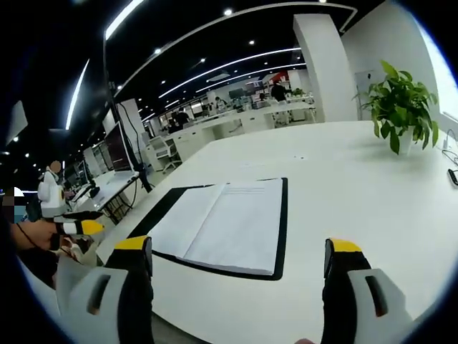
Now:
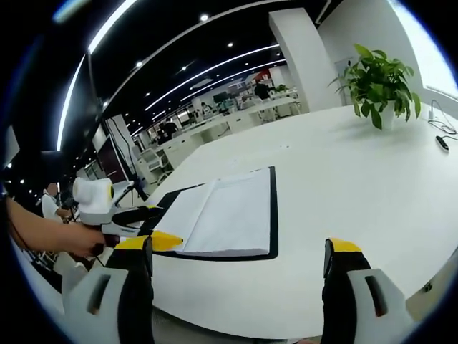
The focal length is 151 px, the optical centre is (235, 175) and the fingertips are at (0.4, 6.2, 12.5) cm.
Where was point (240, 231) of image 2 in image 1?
[246, 247]
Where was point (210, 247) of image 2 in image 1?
[213, 259]
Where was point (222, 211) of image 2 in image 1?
[229, 221]
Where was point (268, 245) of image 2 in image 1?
[273, 266]
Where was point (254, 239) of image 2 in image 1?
[260, 257]
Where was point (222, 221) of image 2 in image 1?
[228, 231]
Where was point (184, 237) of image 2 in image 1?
[186, 243]
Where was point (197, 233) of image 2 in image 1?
[201, 240]
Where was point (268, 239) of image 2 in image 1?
[273, 258]
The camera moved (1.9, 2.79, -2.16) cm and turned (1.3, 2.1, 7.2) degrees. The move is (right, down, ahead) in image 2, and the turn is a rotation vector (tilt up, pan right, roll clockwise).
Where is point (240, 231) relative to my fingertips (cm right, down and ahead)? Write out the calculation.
Same point in image 1: (246, 247)
Lens distortion: too large to triangulate
Depth ≈ 28.7 cm
Right of the camera ≈ 1.1 cm
Down from the camera ≈ 11.3 cm
Offset = (right, down, depth) - fingertips = (1.1, 11.3, 28.7) - (0.4, 6.2, 12.5) = (0.7, 5.1, 16.2) cm
Between the fingers? no
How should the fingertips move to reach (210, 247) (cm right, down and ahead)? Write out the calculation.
Same point in image 1: (213, 259)
Lens distortion: too large to triangulate
Depth ≈ 27.7 cm
Right of the camera ≈ -5.0 cm
Down from the camera ≈ 14.5 cm
Offset = (right, down, depth) - fingertips = (-5.0, 14.5, 27.7) - (0.4, 6.2, 12.5) = (-5.4, 8.3, 15.2) cm
Between the fingers? no
